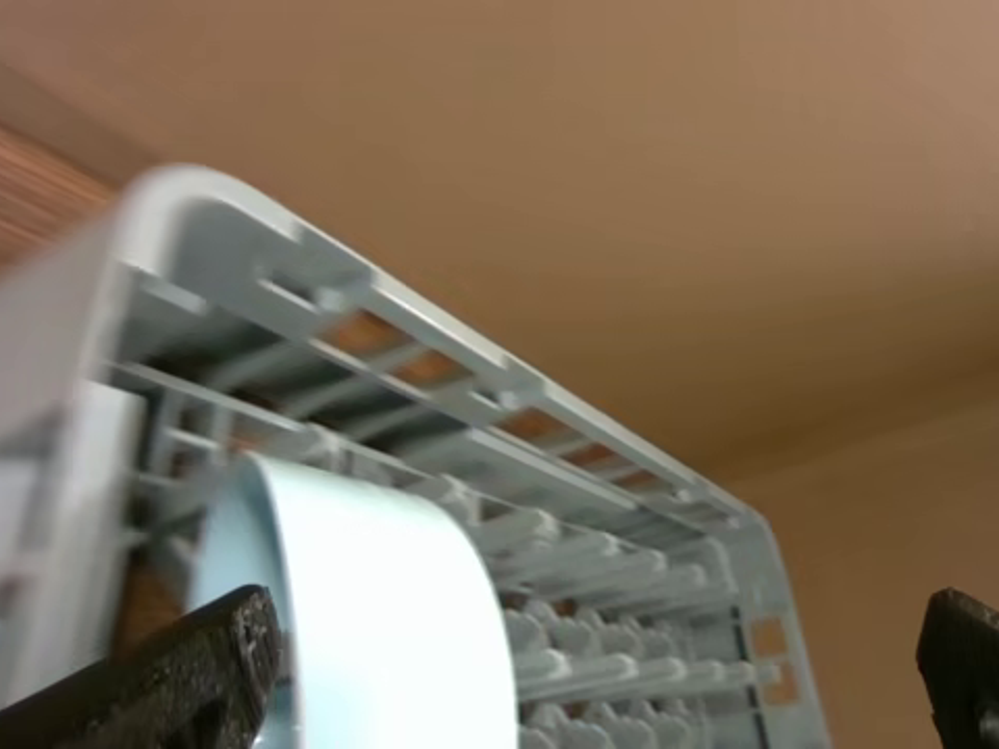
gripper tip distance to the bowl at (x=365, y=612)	5.5 cm
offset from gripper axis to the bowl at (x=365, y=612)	4.4 cm left, 2.2 cm down
